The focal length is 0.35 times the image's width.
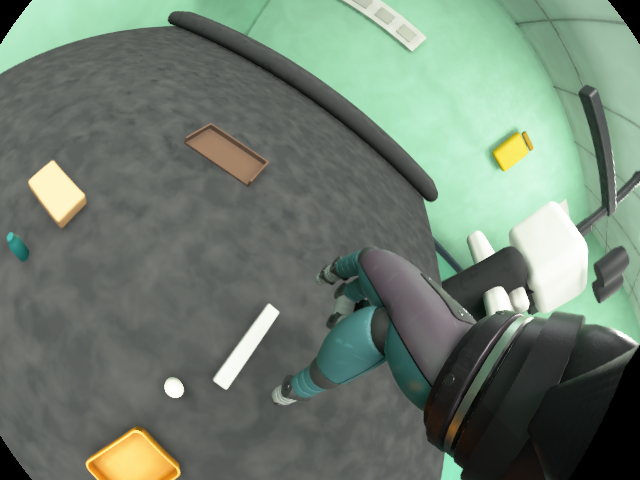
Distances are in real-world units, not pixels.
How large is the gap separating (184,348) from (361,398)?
296 mm

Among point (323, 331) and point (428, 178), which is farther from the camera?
point (428, 178)

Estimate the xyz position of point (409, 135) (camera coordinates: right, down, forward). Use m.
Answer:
(1.051, -1.227, 2.317)

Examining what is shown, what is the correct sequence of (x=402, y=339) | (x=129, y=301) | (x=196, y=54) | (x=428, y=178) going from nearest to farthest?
1. (x=402, y=339)
2. (x=129, y=301)
3. (x=196, y=54)
4. (x=428, y=178)

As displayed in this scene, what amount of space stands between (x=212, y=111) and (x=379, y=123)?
231.1 centimetres

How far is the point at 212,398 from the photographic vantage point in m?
0.205

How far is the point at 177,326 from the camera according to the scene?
0.748 feet

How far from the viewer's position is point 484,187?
2.459m

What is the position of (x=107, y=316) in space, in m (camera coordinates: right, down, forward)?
(-0.253, 0.091, 0.173)

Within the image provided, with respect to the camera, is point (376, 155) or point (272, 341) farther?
point (376, 155)

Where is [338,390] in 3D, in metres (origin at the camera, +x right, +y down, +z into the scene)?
(0.030, 0.244, 0.309)

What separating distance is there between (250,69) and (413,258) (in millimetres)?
1009

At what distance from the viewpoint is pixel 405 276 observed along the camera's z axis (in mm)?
100

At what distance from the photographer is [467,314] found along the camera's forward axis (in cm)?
7.9

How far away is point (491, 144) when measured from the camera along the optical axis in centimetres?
204.7

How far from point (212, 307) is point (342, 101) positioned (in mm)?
994

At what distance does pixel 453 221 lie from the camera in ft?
9.724

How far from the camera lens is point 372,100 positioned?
2.138 meters

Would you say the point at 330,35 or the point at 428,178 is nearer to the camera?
the point at 428,178

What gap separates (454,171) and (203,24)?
9.636 feet

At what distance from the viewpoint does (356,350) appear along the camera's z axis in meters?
0.090

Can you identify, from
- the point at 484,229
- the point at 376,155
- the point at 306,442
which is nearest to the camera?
the point at 306,442

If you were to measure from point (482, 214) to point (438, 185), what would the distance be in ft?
2.995
